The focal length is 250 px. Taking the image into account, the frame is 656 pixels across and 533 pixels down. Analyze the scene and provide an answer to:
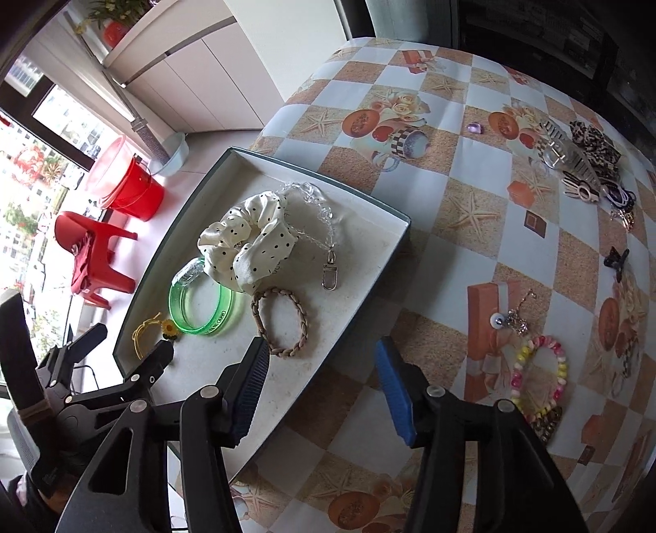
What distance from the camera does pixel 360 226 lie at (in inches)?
8.32

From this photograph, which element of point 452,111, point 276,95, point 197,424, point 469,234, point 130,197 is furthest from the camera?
point 130,197

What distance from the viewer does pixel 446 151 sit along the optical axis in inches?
8.28

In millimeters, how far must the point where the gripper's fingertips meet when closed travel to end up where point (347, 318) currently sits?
70

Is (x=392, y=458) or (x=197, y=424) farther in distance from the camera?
(x=392, y=458)

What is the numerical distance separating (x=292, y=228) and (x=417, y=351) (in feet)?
0.48

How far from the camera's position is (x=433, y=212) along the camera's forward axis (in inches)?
7.85

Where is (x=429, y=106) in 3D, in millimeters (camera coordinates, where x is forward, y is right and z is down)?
(229, 128, -207)

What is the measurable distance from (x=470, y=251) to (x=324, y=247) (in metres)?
0.12

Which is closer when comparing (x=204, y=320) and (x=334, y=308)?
(x=334, y=308)

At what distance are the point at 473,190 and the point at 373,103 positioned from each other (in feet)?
0.54

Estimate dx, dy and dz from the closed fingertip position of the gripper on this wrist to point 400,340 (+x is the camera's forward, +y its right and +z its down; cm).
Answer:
(5.3, 5.9, 0.9)

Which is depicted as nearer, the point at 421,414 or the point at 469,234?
the point at 421,414

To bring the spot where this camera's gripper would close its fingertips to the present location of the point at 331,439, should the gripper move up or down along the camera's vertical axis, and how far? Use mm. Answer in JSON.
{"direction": "down", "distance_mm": 93}

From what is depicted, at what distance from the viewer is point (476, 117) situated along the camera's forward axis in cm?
21.0

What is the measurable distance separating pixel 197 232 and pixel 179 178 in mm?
1303

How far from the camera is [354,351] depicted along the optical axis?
19.0cm

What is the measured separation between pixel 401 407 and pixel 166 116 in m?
1.73

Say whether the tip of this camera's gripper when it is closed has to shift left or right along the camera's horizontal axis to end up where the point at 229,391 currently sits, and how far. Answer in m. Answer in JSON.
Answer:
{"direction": "left", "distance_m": 0.034}

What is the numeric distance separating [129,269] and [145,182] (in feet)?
1.69

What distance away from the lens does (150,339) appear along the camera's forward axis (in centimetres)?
24.7

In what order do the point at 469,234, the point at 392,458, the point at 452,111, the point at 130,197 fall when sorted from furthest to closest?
the point at 130,197
the point at 452,111
the point at 469,234
the point at 392,458

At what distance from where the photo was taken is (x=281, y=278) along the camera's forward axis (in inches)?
8.54

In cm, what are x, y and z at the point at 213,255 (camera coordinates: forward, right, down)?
(18.1, -8.2, -1.9)

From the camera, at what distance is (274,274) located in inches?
8.62

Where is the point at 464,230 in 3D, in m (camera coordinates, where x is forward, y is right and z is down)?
(0.188, 0.122, -0.042)

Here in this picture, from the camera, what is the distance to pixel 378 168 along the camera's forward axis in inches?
8.83
